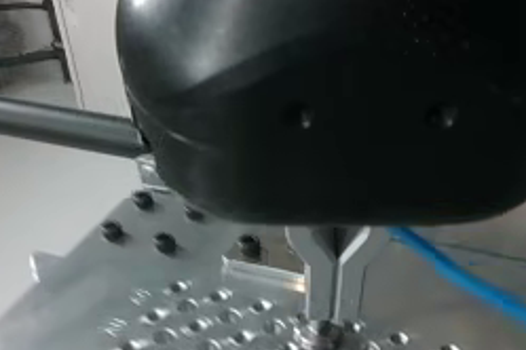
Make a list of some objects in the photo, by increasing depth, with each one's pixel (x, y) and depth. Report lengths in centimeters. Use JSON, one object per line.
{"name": "silver metal bracket", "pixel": [275, 262], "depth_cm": 29.4}
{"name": "black bolt", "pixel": [250, 247], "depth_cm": 29.4}
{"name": "black bolt", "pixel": [165, 243], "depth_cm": 30.5}
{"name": "black bolt", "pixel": [113, 230], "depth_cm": 31.5}
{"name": "black bolt", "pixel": [144, 201], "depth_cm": 33.6}

